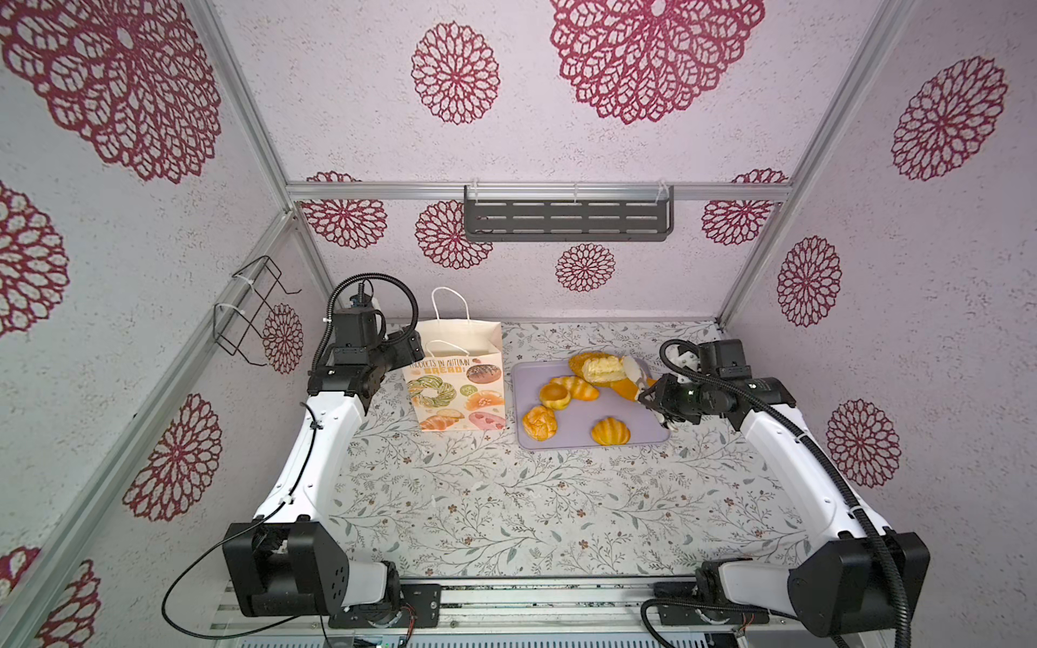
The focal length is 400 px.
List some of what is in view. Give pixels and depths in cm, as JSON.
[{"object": "knotted golden bun", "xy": [540, 423], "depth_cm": 96.6}, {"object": "lilac plastic tray", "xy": [574, 429], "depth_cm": 99.5}]
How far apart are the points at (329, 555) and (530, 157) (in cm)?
85.1
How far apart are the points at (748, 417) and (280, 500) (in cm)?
58.1
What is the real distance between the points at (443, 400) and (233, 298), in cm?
44.9
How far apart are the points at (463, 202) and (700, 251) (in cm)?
66.3
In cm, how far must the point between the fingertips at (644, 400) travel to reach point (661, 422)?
8.6
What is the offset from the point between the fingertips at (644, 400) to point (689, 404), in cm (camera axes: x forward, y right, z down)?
-13.4, 3.6, -0.6
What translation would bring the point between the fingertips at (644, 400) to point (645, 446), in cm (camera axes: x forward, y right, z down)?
14.9, 5.0, 12.6
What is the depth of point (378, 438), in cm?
98.5
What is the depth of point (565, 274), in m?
1.172
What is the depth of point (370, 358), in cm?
63.8
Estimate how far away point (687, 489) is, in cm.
90.9
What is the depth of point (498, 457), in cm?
95.4
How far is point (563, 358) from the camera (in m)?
1.150
